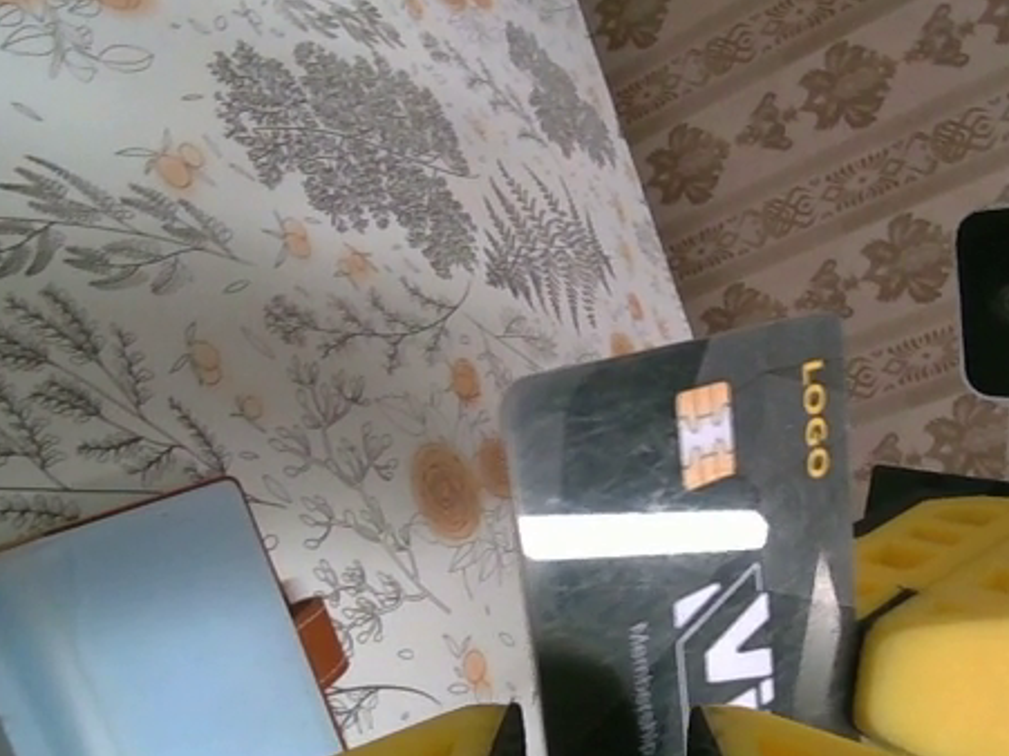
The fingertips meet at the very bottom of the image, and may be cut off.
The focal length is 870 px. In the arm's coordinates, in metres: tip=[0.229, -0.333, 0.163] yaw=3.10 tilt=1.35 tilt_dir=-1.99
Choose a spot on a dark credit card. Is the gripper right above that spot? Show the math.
Dark credit card: at (674, 493)
Going straight down, the gripper lands at: (606, 745)
Error right in the picture ≈ -0.008 m (as if seen from straight overhead; perspective puts the point's pixel right of the landing spot)
Error up in the picture ≈ 0.023 m
Picture right, in the arm's axes = (cos(yaw), sin(yaw)) = (cos(3.10), sin(3.10)) = (-0.999, 0.042)
Picture up, in the arm's axes = (-sin(yaw), cos(yaw)) = (-0.042, -0.999)
Move = error right × picture right + error up × picture up = -0.008 × (-0.999, 0.042) + 0.023 × (-0.042, -0.999) = (0.007, -0.023) m
Goal = tip + move = (0.229, -0.333) + (0.007, -0.023) = (0.236, -0.356) m
Length of the move = √(0.007² + (-0.023)²) = 0.024 m
Lined up (within 0.02 m)? 0.024 ≥ 0.02, so no
